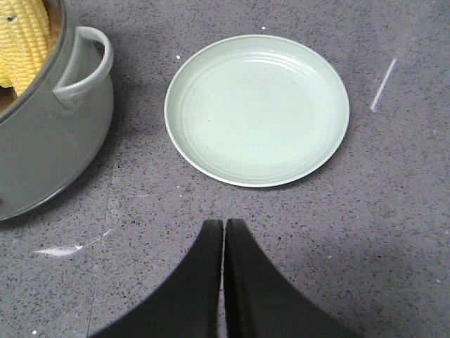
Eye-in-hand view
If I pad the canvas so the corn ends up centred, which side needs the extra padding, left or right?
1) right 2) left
2
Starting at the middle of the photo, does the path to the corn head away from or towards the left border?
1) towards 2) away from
1
